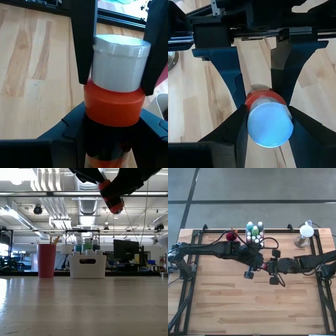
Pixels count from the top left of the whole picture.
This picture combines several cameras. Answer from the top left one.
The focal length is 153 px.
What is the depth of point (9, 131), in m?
0.270
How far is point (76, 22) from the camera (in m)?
0.067
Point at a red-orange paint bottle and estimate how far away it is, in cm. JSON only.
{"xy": [114, 105], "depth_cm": 6.8}
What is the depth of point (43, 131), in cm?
28.8
